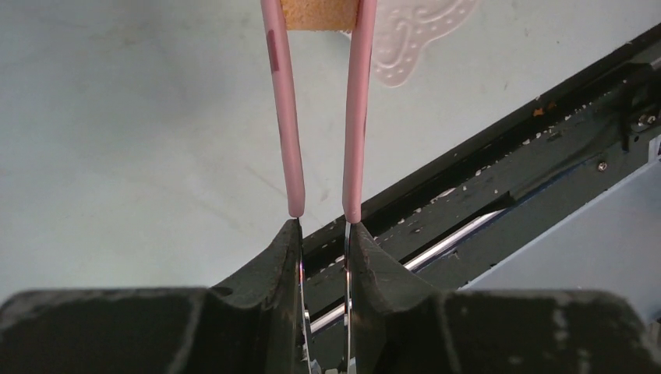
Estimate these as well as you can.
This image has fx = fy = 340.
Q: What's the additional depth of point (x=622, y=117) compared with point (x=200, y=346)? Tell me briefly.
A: 284 mm.
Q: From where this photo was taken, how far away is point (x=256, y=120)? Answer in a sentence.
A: It's roughly 210 mm from the lens.
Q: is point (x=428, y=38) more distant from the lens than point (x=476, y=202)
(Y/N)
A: N
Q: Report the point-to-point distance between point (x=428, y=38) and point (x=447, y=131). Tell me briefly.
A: roughly 81 mm
